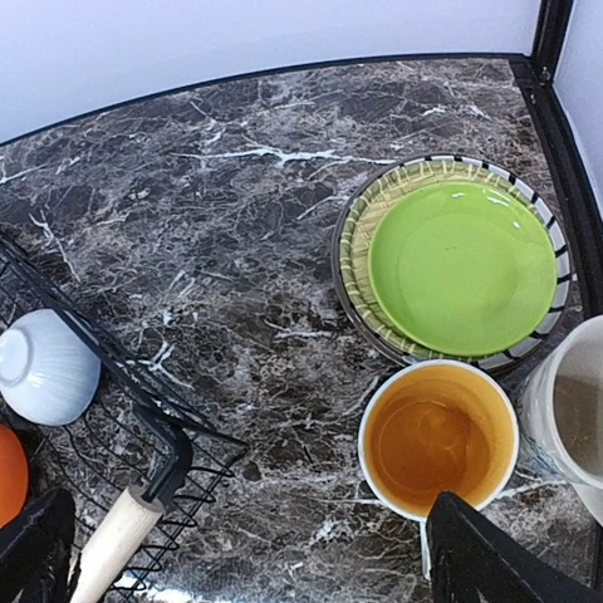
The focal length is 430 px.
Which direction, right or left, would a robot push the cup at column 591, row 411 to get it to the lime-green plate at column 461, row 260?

Left.

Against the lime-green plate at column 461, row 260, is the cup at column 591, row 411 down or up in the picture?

Down.

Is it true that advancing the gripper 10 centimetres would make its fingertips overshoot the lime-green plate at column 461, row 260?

No.

